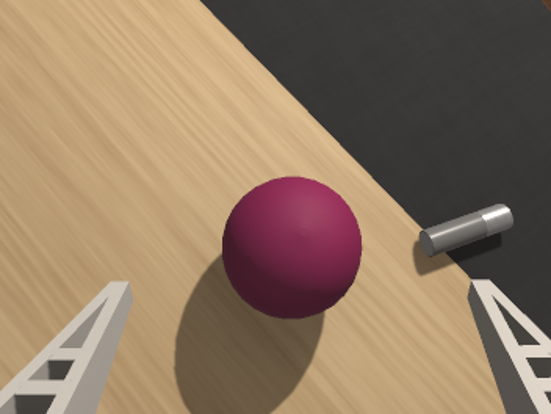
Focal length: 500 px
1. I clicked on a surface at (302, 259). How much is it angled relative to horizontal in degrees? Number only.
21
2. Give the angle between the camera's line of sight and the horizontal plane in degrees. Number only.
74
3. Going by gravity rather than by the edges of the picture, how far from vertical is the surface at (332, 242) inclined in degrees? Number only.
66
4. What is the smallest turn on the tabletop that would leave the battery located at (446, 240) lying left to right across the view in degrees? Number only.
19
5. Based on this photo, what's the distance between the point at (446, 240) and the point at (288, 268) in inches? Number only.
4.0
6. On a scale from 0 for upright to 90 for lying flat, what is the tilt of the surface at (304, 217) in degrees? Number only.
79
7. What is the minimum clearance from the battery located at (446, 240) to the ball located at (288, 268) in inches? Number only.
1.8
